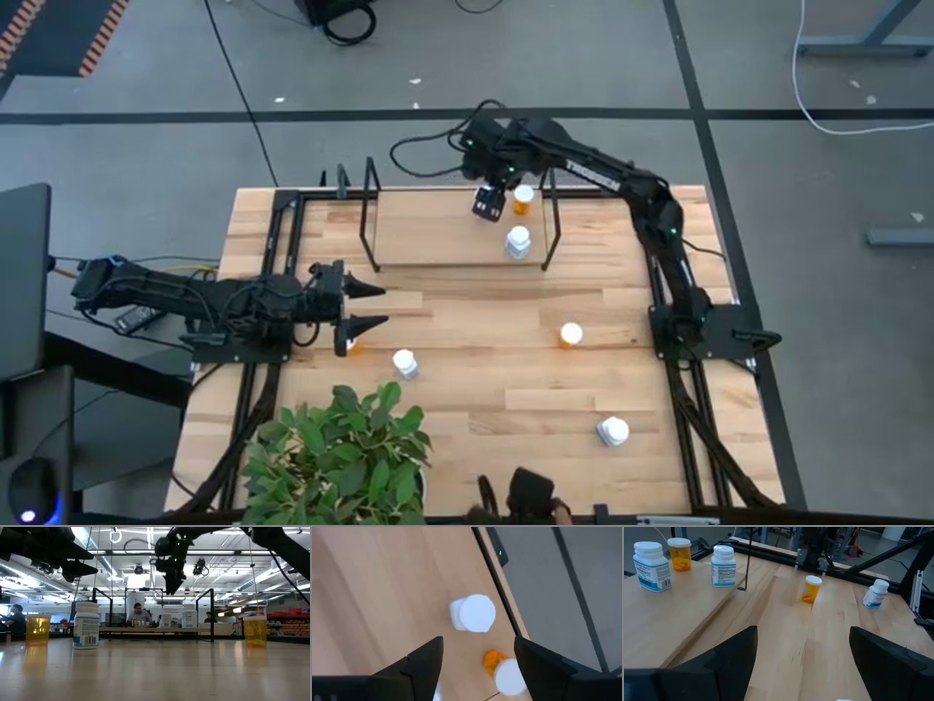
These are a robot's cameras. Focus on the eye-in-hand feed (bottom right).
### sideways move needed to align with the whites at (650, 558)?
25.0 centimeters left.

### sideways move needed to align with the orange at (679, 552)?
25.9 centimeters left.

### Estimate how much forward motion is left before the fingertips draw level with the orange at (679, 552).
32.0 centimeters.

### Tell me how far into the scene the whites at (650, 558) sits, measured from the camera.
30.7 centimeters.

